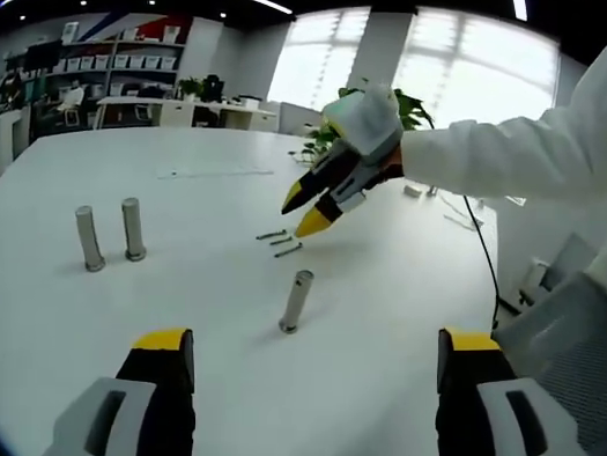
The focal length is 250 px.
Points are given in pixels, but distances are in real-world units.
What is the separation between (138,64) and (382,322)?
5515 mm

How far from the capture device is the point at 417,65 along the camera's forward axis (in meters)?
2.048

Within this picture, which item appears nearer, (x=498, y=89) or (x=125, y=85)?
(x=498, y=89)

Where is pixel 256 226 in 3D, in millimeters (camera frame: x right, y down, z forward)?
(-70, -3, 356)

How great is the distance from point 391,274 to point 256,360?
236mm

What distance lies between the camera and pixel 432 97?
202.9 cm

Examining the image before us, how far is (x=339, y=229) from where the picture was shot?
0.421 metres

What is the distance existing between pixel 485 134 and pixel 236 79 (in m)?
5.749

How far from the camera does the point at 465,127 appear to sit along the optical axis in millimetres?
232

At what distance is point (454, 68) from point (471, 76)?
0.199 meters

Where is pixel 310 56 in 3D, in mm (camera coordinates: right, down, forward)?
(87, -2705, 3171)

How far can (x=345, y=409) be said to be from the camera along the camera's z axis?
0.483ft

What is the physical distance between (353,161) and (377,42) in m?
3.059

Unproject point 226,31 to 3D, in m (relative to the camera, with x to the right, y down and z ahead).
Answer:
(-1.782, -4.366, 3.963)

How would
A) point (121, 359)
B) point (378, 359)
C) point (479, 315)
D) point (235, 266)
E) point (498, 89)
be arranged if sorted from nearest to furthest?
1. point (121, 359)
2. point (378, 359)
3. point (235, 266)
4. point (479, 315)
5. point (498, 89)

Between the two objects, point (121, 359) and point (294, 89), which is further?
point (294, 89)

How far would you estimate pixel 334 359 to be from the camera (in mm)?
190

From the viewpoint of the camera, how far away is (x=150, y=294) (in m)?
0.191

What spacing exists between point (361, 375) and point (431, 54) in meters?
2.958

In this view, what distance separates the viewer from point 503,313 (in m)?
1.615

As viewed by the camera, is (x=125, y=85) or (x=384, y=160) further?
(x=125, y=85)

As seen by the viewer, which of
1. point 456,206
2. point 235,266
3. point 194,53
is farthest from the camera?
point 194,53

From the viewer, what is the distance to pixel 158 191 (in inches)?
14.41
